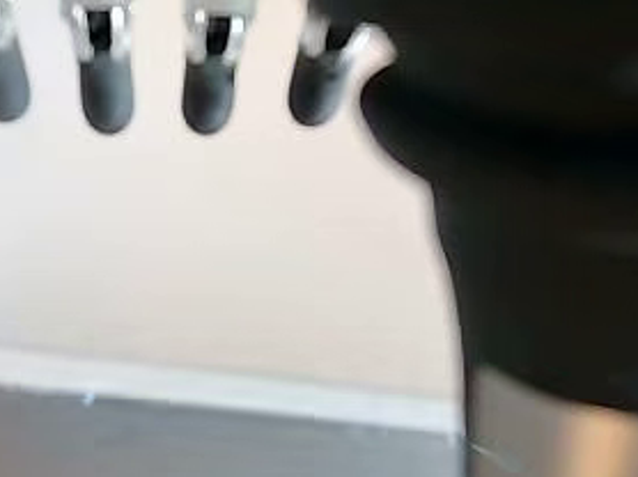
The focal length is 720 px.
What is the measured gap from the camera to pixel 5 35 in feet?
0.475

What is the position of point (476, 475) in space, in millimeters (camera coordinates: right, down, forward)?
(19, 30, 92)

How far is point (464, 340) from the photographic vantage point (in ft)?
0.270

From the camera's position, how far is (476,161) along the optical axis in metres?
0.069

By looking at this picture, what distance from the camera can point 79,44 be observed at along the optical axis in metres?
0.165

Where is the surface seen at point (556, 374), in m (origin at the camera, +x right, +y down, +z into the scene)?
(0.023, 0.014, 0.075)

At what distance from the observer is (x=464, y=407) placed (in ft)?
0.293

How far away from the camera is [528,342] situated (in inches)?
2.95

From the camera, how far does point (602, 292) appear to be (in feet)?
0.224

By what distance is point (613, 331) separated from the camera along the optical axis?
0.070 m

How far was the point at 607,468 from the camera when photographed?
78mm

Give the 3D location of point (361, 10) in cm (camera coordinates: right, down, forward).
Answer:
(0.3, -2.1, 7.1)
